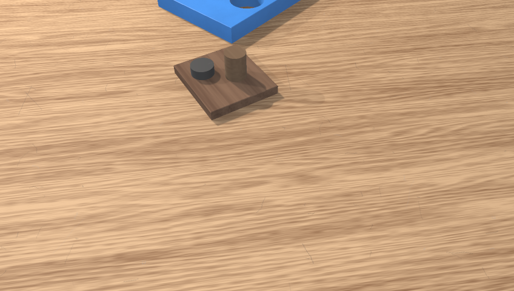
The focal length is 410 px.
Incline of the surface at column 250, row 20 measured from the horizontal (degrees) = 89
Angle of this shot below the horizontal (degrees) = 48
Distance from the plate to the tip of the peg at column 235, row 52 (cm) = 3
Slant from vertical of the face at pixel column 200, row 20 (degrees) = 0
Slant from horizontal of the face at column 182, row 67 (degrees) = 0
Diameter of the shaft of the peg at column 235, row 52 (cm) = 2
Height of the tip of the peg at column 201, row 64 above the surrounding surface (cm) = 1
